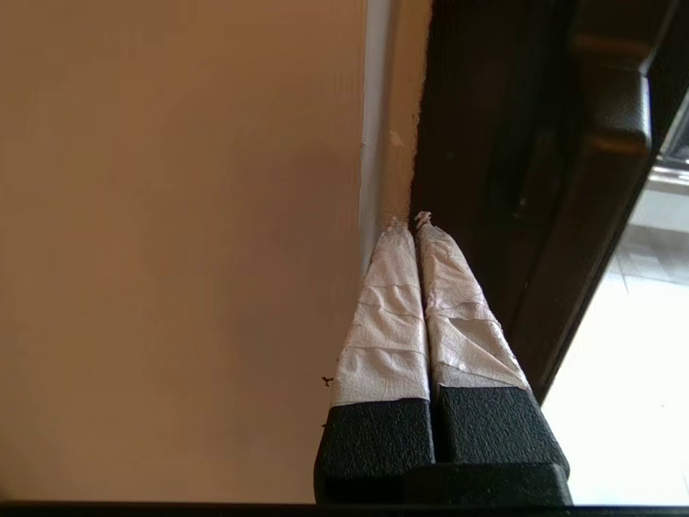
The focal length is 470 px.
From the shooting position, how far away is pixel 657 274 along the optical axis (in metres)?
1.816

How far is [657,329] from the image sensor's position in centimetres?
162.9

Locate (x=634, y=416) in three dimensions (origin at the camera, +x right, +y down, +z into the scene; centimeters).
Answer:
(91.2, 49.5, 138.8)

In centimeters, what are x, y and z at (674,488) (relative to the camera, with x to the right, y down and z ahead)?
(92.1, 64.3, 122.1)

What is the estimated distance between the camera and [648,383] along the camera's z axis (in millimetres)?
1473

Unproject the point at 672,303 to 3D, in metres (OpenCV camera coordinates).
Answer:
(1.274, 0.174, 1.714)

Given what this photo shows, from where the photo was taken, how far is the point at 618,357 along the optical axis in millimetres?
1552

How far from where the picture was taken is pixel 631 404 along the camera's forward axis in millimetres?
1417

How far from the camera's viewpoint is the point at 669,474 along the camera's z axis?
49.23 inches

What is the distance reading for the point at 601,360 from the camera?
1.545 m

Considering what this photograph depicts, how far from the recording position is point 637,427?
136.0 cm

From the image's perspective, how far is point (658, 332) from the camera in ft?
5.310

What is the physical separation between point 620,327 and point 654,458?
1.627ft
